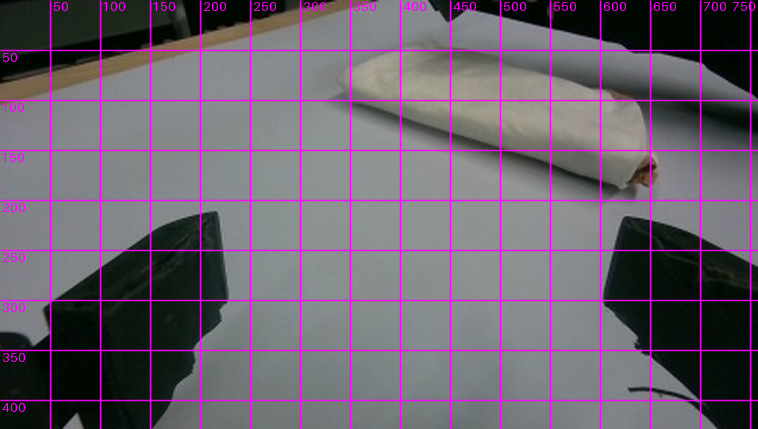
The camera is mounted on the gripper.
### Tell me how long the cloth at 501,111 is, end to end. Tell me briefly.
That's around 216 mm.

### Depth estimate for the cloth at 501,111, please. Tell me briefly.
That's 259 mm.

